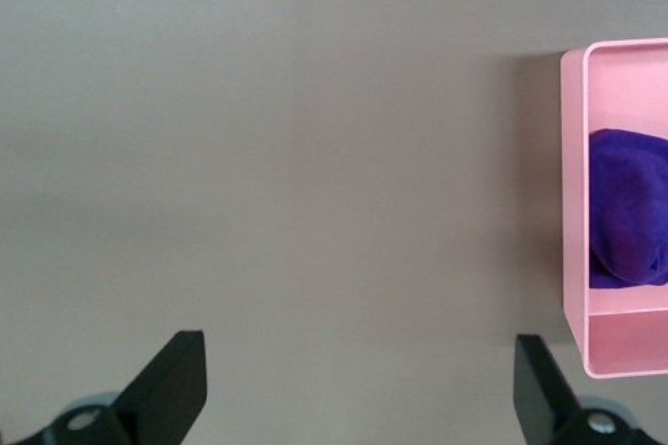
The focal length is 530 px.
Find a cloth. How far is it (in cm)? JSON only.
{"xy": [642, 207], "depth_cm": 51.4}
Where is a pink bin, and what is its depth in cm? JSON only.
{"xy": [573, 180], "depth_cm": 51.6}
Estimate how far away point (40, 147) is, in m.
0.57
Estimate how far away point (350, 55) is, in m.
0.54
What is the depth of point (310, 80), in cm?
54.9
